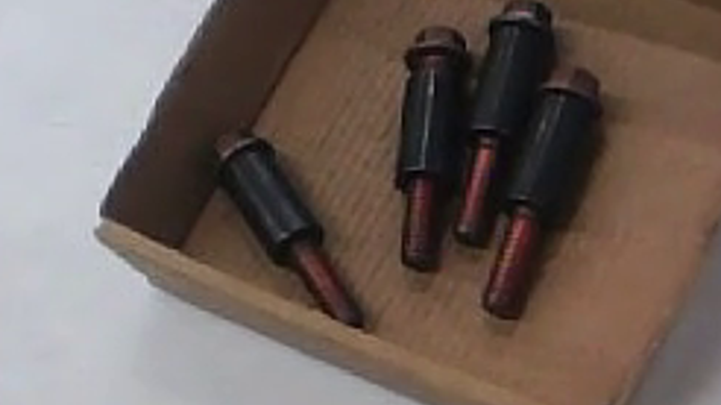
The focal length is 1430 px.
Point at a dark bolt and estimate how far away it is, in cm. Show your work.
Position in the image: (517, 63)
Edge pixels: (475, 244), (531, 1)
Size in the image = √((531 - 475)² + (244 - 1)²) = 249 px
Physical size ≈ 7.6 cm
Depth = focal length · physical size / size in the image = 1430 · 7.6 / 249 = 43.6 cm
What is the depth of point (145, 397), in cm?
43.0
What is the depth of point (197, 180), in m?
0.44
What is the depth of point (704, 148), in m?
0.41
